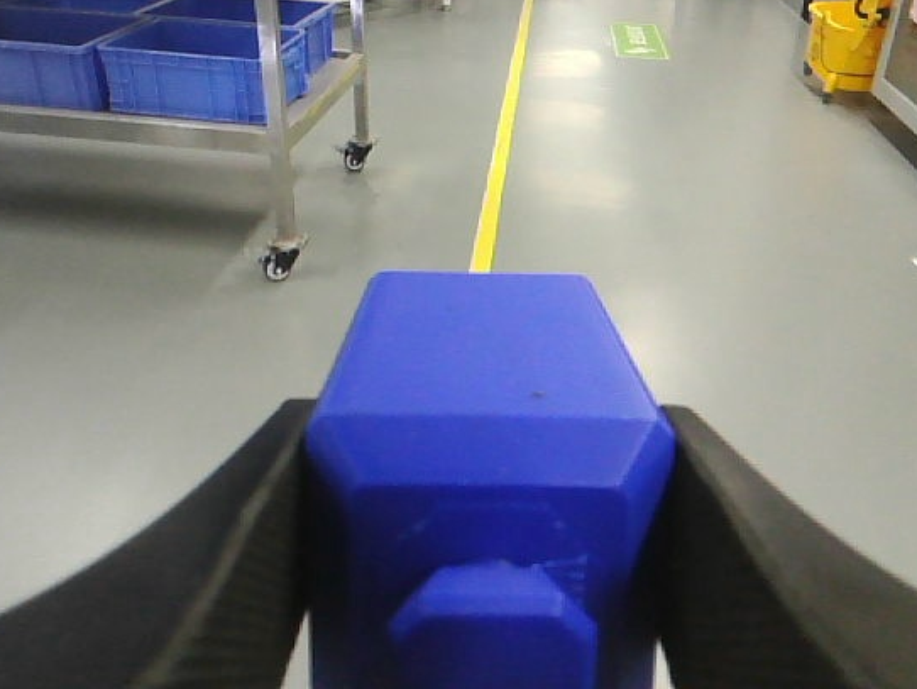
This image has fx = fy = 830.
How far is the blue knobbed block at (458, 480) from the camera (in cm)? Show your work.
True span ≈ 4.2 cm
Edges: (315, 480), (665, 480)
Apparent span = 665 − 315 = 350 px
Depth = focal length × true span ÷ apparent span = 830 × 4.2 ÷ 350 = 10.0 cm
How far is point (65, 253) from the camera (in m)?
2.17
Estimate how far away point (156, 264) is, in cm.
214.0
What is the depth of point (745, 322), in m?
2.02
